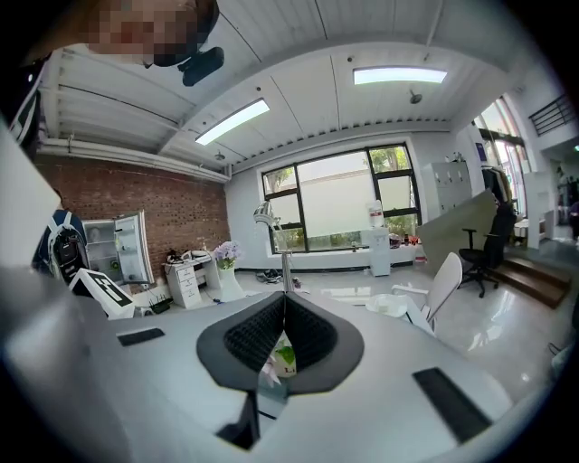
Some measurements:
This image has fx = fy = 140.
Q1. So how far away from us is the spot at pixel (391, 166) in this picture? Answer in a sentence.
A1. The camera is separated from the spot at pixel (391, 166) by 7.8 feet.

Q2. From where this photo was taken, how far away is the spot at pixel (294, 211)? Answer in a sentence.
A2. From the viewpoint of this photo, the spot at pixel (294, 211) is 10.6 feet away.

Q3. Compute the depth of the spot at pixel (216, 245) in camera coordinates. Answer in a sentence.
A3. The z-distance from the camera to the spot at pixel (216, 245) is 10.4 feet.

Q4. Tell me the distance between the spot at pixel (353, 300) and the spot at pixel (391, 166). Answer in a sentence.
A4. The distance from the spot at pixel (353, 300) to the spot at pixel (391, 166) is 9.1 feet.

